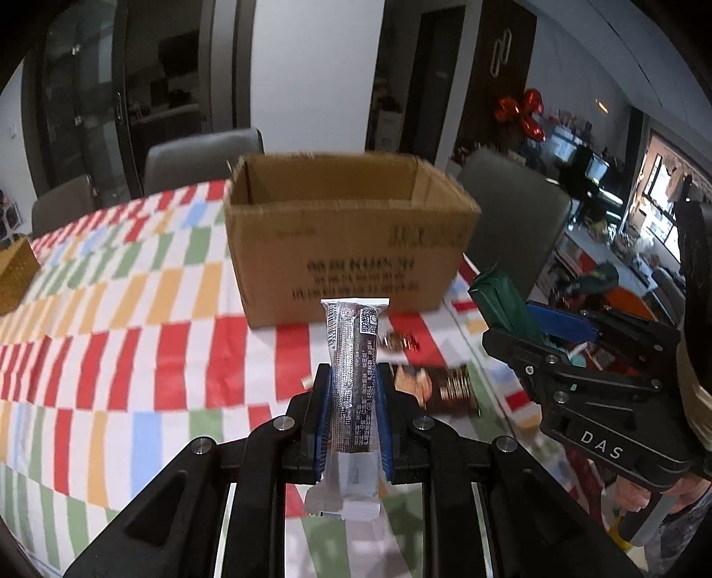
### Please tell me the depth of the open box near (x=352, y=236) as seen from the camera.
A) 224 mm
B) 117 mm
A) 224 mm

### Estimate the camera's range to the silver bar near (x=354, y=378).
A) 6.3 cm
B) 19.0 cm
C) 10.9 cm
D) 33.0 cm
C) 10.9 cm

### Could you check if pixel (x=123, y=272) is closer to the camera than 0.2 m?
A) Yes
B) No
B) No

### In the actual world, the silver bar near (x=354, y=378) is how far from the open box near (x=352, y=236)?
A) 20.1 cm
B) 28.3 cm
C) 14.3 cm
C) 14.3 cm

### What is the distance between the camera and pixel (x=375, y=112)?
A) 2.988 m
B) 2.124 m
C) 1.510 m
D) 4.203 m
A) 2.988 m

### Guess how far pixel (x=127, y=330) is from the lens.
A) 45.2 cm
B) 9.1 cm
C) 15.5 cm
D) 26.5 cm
D) 26.5 cm

